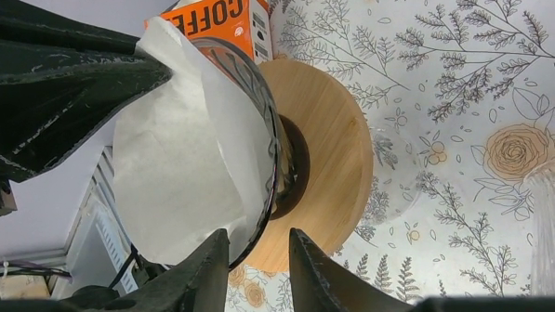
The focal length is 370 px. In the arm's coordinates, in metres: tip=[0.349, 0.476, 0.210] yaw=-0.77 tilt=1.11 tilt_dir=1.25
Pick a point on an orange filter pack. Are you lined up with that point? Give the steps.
Orange filter pack: at (233, 16)
Going straight down, the gripper lands at: (256, 238)
Gap right in the image ≈ -0.145 m
Gap up in the image ≈ 0.204 m
Image right, in the arm's axes = (cos(yaw), sin(yaw)) = (cos(-0.77), sin(-0.77)) = (0.718, -0.696)
Image up, in the arm's axes = (-sin(yaw), cos(yaw)) = (0.696, 0.718)
Move = gap right · image right + gap up · image up = -0.145 · (0.718, -0.696) + 0.204 · (0.696, 0.718) = (0.038, 0.247) m
Target = tip + move = (0.349, 0.476) + (0.038, 0.247) = (0.387, 0.723) m
Length of the move = √(0.038² + 0.247²) = 0.250 m
Lined up (within 0.02 m)? 0.250 ≥ 0.02, so no
